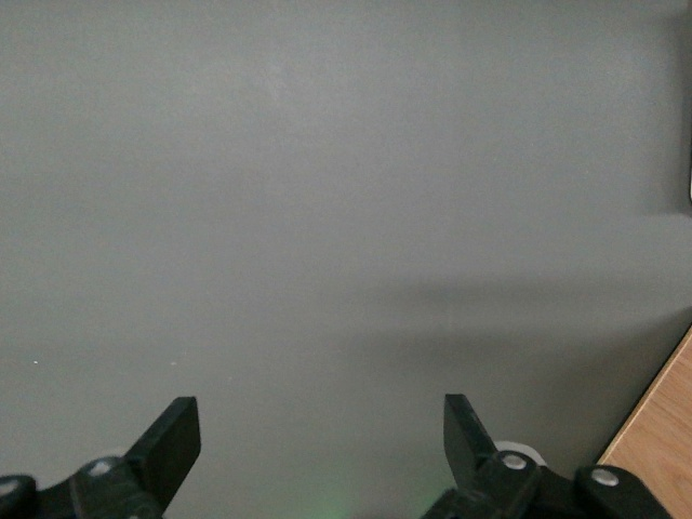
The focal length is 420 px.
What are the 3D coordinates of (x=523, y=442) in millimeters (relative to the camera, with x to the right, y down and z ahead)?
(240, 245, 574)

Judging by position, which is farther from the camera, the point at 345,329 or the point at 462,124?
the point at 345,329

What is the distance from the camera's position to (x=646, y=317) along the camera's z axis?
20.79 inches

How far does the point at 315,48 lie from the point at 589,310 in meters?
0.47

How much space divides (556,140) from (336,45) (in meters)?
0.28

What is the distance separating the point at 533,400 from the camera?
1.836 ft

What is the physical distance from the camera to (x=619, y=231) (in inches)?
19.99

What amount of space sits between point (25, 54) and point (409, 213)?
0.49 meters

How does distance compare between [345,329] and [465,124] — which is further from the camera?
[345,329]

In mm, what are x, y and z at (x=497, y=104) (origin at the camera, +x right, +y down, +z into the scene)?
(172, -186, 484)

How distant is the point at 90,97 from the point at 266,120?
216mm

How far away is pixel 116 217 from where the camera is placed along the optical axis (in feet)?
1.75

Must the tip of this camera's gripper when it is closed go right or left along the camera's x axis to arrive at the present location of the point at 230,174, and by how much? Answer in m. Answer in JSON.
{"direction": "left", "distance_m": 0.133}

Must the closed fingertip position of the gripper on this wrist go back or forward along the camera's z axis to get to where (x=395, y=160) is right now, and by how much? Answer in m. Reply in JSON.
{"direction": "forward", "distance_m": 0.339}

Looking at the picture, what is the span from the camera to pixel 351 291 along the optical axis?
0.54 m

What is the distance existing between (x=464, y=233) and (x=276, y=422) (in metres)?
0.36

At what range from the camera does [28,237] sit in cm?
54.3

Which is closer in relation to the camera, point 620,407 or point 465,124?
point 465,124

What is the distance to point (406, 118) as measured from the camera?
0.49 m

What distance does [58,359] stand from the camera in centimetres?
58.0

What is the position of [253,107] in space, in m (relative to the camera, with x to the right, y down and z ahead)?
(-0.114, -0.187, 0.497)

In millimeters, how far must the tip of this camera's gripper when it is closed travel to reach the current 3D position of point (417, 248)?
381

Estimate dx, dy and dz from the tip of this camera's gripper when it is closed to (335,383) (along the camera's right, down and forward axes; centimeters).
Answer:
(-0.6, 10.8, 40.5)

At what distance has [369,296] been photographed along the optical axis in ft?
1.77

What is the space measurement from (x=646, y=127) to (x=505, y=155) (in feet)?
0.53
